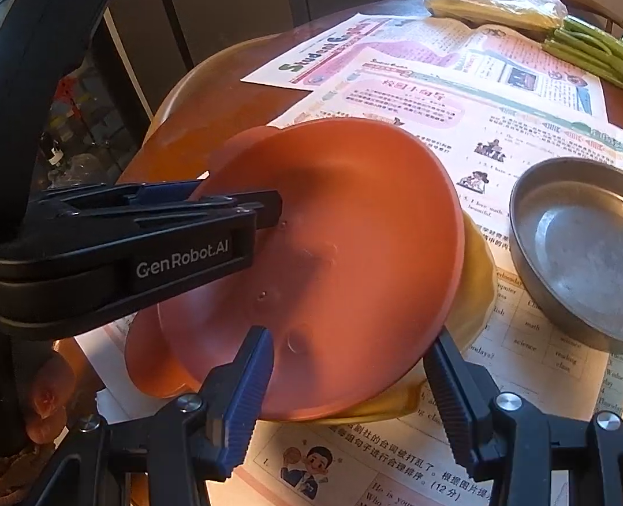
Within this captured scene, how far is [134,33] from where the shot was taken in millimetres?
1067

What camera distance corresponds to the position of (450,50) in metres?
0.33

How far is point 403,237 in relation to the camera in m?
0.14

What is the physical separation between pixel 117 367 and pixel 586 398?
24.2cm

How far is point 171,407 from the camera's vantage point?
0.08 metres

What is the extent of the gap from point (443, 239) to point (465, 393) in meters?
0.07

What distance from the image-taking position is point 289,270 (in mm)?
165

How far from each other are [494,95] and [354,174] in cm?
20.0

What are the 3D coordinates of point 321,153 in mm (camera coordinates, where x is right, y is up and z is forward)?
(5, 52, 180)

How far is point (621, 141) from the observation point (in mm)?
206

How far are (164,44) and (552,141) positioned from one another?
127.9 cm

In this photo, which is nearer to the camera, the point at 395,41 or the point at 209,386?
the point at 209,386

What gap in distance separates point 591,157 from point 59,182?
59.51 inches

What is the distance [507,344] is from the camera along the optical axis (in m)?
0.14

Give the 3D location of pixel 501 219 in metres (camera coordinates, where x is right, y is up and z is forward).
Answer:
(0.111, 0.019, 0.186)

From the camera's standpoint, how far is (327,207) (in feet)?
0.57

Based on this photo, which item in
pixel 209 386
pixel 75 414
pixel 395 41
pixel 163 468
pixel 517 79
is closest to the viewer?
pixel 163 468

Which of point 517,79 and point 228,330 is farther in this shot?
point 517,79

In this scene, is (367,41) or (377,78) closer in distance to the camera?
(377,78)

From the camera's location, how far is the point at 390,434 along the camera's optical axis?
132 mm

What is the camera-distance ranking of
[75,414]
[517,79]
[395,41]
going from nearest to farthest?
1. [75,414]
2. [517,79]
3. [395,41]

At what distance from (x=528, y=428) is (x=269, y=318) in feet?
0.38

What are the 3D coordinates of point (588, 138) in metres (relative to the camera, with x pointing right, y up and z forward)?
(0.226, 0.095, 0.215)
